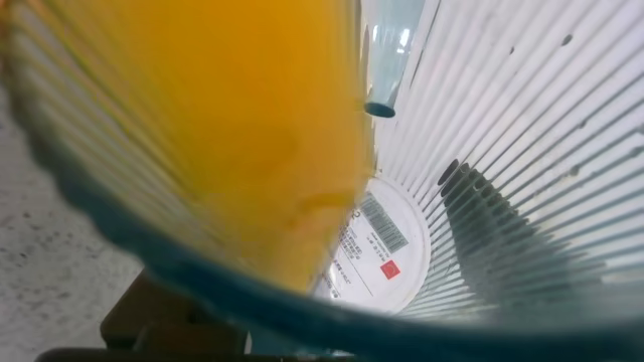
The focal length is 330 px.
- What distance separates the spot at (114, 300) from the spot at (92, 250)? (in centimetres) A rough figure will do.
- ~4 cm
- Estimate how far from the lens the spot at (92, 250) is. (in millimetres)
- It's about 171 mm away.
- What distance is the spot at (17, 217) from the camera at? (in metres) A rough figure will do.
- About 0.14 m from the camera.
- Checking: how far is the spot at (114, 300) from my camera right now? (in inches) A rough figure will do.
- 8 in, roughly.
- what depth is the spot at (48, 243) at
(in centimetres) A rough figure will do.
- Looks like 15 cm.
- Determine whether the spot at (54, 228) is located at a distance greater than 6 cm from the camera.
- Yes
